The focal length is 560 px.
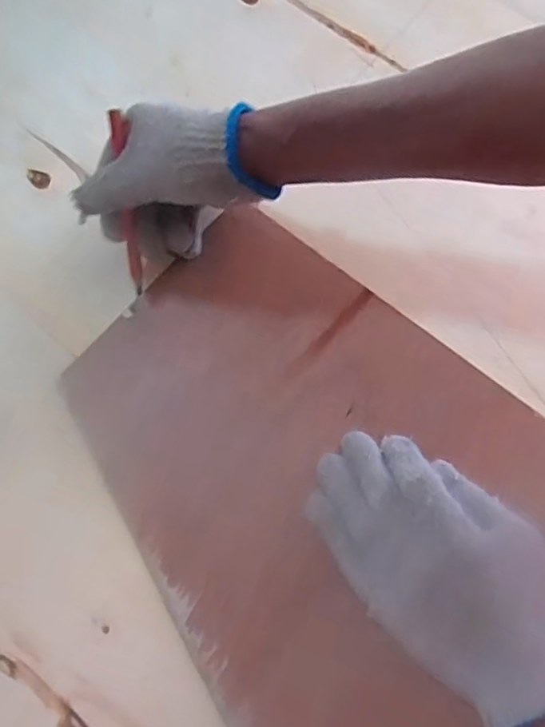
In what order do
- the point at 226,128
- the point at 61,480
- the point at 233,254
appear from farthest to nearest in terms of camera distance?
the point at 233,254 → the point at 61,480 → the point at 226,128

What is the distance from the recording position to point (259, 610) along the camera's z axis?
361 mm

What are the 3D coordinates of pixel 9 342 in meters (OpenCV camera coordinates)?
(-0.203, -0.016, 0.429)

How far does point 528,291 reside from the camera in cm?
43.6

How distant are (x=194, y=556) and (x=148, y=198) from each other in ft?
0.798

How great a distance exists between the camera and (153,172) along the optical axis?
14.17 inches

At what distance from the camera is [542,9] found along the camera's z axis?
1.942ft

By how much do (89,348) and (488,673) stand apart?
0.331 metres

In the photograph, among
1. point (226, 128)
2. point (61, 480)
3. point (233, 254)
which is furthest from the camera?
point (233, 254)

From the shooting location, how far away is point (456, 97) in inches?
12.39

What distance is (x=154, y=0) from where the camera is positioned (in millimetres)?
528

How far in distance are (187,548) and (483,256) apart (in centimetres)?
31.1

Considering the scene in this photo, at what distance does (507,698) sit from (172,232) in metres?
0.363

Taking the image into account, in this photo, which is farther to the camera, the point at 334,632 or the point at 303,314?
the point at 303,314

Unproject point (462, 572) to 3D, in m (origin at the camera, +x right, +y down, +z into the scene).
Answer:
(0.104, 0.115, 0.306)

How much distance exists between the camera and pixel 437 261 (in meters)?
0.436

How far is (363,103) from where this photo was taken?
0.332 m

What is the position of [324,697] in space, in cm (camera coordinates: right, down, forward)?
(3.2, 20.5, 34.3)

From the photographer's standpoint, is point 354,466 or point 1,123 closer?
point 354,466

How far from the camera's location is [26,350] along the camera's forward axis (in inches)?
16.85

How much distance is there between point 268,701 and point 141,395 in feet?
0.721

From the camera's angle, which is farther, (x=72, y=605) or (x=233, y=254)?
(x=233, y=254)

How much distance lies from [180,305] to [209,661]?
0.821 feet
